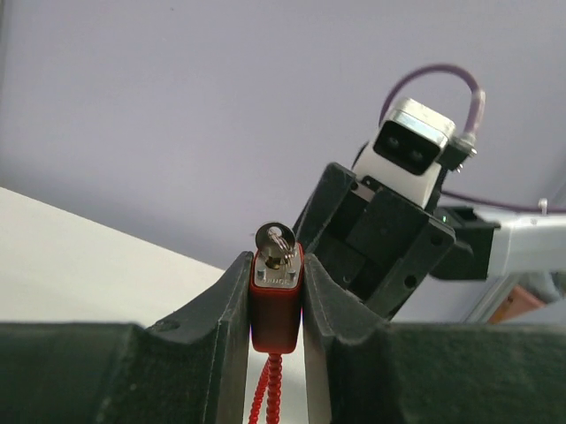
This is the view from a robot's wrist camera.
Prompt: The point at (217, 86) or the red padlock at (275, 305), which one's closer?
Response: the red padlock at (275, 305)

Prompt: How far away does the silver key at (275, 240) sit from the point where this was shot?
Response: 12.0 centimeters

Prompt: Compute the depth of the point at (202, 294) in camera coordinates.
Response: 9.8 centimeters

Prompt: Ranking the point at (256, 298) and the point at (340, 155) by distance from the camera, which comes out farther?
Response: the point at (340, 155)

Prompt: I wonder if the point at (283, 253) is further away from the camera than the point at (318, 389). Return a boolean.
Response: true

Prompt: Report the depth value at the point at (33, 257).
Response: 47.3 centimeters

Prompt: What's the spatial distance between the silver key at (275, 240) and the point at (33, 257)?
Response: 49.7 centimeters

